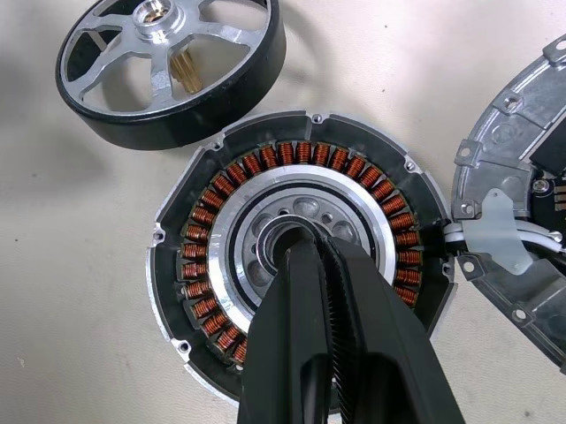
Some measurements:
Which is nearer to the camera, would you say: the spot at pixel (225, 246) or the spot at pixel (371, 64)? Return JSON. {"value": "spot at pixel (225, 246)"}
Camera-to-spot at pixel (339, 194) range, in cm? Return JSON. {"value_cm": 11.5}
From the camera's viewpoint, is the spot at pixel (77, 272) closer in than the spot at pixel (252, 283)? Return JSON. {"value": false}
the depth at the spot at pixel (59, 209), in cm? Return JSON. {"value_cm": 15.2}
Can you measure the spot at pixel (371, 64) to the spot at pixel (77, 272), in cm? Return JSON. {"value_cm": 15.9}
what is distance of the spot at pixel (166, 96) to the camera
(in cm) Return JSON. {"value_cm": 10.9}
How far do you reckon the spot at pixel (225, 246) is from the spot at pixel (252, 283), in cm? Return JSON. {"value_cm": 1.5}
